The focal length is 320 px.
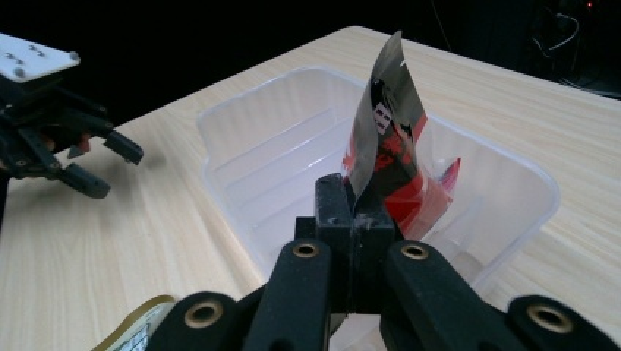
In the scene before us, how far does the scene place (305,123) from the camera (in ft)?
0.944

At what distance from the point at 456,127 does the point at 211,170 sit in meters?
0.202

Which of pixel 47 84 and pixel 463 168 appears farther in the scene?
pixel 47 84

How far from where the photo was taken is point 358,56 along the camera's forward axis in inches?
20.35

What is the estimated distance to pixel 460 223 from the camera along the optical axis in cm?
22.0

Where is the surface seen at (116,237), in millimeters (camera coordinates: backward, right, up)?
(-311, -190, -61)

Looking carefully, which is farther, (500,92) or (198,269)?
(500,92)

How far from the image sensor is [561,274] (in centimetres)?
21.4

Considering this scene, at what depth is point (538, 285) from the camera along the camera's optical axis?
0.211 meters

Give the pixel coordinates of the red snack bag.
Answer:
[388,157]

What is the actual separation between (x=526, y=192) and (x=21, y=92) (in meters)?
0.390

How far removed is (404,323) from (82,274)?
320mm

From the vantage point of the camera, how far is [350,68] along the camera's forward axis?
1.606 feet

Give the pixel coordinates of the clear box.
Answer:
(242,138)

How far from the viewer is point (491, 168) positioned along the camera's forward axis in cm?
18.9

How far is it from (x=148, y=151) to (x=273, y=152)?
0.734 feet

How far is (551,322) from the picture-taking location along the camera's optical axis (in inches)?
2.10

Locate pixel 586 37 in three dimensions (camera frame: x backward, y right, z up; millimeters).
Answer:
(-1329, 1160, 581)

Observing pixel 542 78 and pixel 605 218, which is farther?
pixel 542 78
